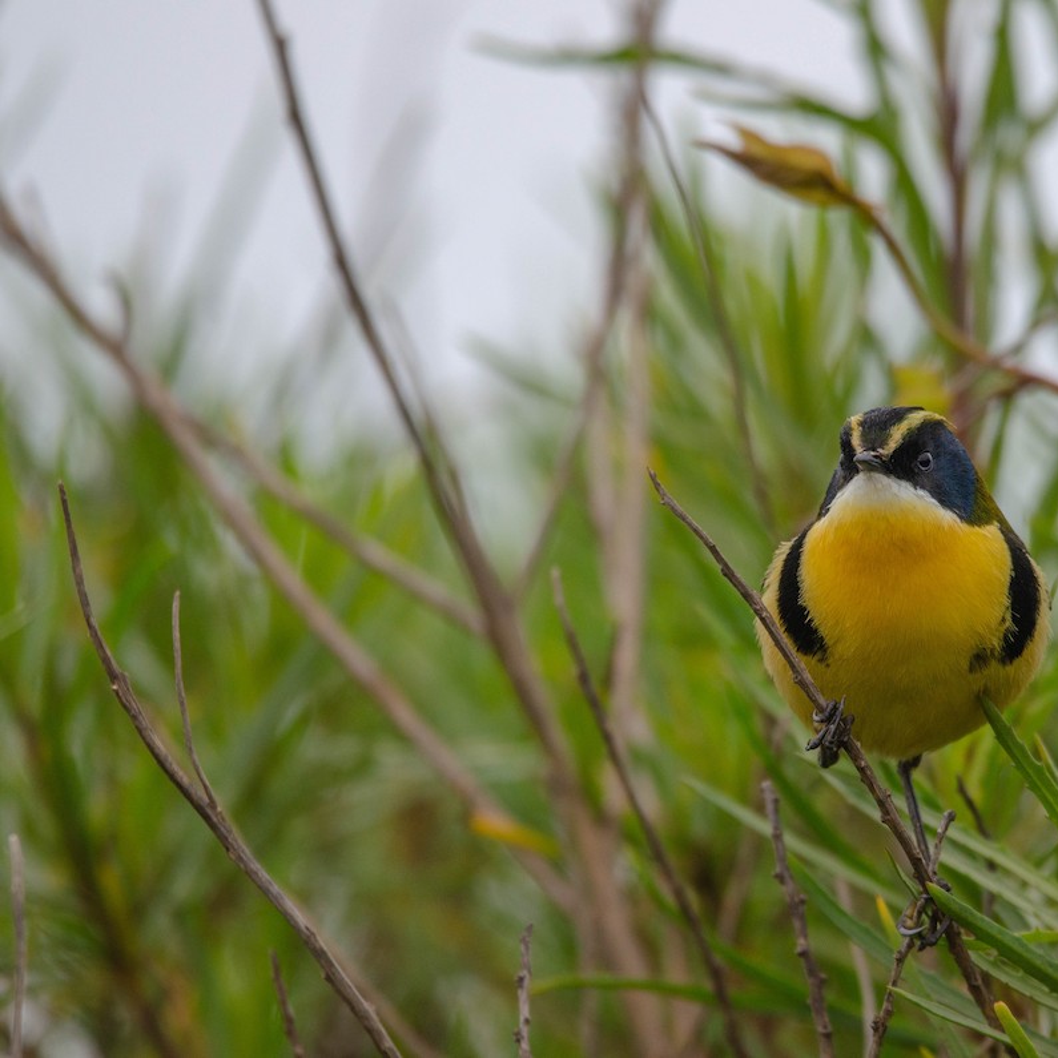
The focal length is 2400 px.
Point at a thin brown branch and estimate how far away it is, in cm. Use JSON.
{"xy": [845, 748], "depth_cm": 38.1}
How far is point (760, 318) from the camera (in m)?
0.57
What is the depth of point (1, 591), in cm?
48.4
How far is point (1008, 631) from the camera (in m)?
0.44
